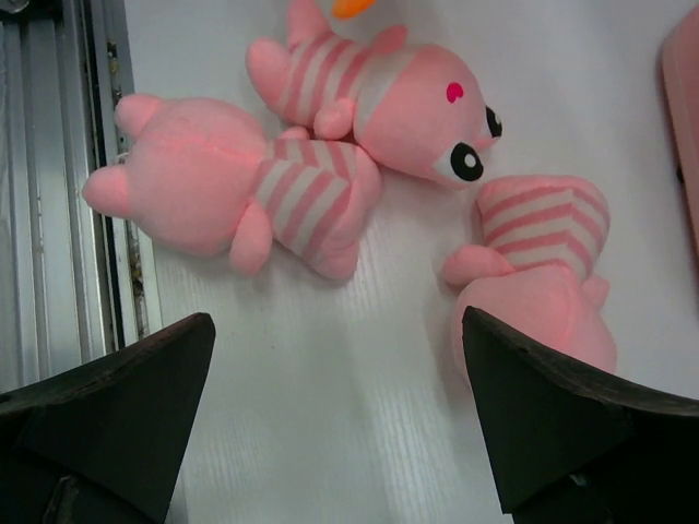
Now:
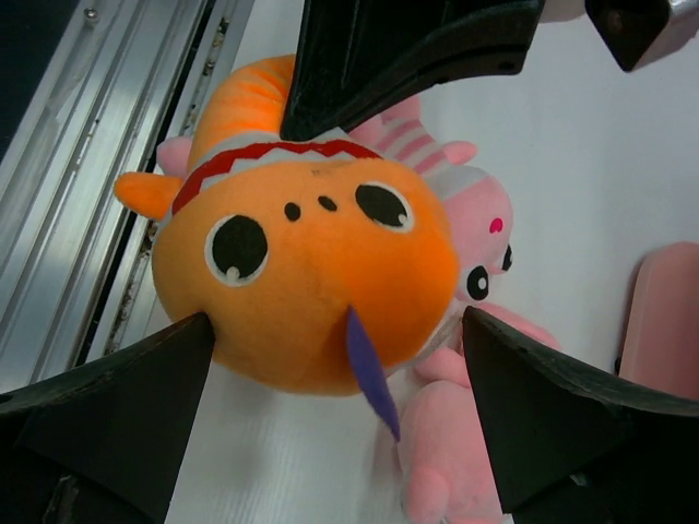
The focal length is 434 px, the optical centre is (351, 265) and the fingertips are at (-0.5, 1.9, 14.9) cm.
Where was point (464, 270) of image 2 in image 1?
[443, 156]
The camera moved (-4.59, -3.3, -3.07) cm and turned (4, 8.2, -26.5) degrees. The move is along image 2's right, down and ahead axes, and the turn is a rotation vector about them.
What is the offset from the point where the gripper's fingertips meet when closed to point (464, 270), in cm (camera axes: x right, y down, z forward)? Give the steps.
In image 1: (443, 156)
Lens distortion: small
Corrected for the turn = (443, 156) rotated by (-4, -8.2, 26.5) degrees = (411, 226)
Shift in x = 411 − 464 = -53 px
Pixels from centre = 411 − 351 = 60 px
Depth = (focal length × move right − pixels from centre × move ahead) ÷ shift = (434 × (-4.59) − 60 × (-3.07)) ÷ (-53) = (-1992.06 − (-184.2)) ÷ (-53) = -1807.86 ÷ (-53) = 34.1 cm
Right of the camera = (x − centre x) × depth ÷ focal length = (464 − 351) × 34.1 ÷ 434 = 8.9 cm
Down from the camera = (y − centre y) × depth ÷ focal length = (270 − 265) × 34.1 ÷ 434 = 0.4 cm
Offset = (right, down, depth) − fingertips = (8.9, 0.4, 34.1) − (-0.5, 1.9, 14.9) = (9.4, -1.5, 19.2) cm
Between the fingers? no
